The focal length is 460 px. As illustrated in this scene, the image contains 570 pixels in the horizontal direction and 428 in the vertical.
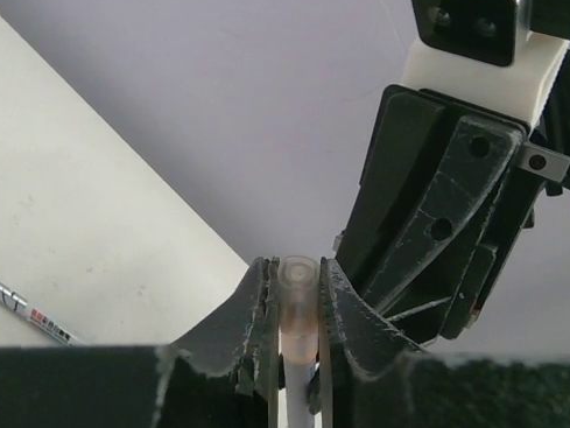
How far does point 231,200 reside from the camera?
0.593 meters

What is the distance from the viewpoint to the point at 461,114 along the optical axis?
0.571ft

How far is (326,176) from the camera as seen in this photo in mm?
566

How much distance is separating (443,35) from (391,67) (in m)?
0.356

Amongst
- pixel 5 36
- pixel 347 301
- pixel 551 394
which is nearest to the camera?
pixel 551 394

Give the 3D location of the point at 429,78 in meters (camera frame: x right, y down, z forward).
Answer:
(0.061, -0.057, 0.189)

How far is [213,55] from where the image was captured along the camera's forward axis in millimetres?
545

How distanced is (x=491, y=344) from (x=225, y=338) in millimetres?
615

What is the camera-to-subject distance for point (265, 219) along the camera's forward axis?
1.952ft

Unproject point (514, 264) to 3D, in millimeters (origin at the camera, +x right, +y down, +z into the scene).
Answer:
(287, 63, 559)

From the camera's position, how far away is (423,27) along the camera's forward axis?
0.179 meters

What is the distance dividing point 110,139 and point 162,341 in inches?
10.43

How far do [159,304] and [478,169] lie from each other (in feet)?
1.047

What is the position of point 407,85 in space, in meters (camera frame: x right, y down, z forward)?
(0.053, -0.056, 0.196)

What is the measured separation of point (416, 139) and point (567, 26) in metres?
0.064

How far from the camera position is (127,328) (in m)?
0.363

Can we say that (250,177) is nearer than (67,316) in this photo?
No

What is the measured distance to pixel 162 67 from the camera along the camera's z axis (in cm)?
55.9

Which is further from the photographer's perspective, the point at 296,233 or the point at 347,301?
the point at 296,233

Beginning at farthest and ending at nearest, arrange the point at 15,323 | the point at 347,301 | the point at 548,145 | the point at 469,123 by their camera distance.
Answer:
the point at 15,323 → the point at 548,145 → the point at 469,123 → the point at 347,301

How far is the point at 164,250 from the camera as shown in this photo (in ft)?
1.537

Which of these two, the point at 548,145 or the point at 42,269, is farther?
the point at 42,269

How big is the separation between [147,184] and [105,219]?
0.341 feet
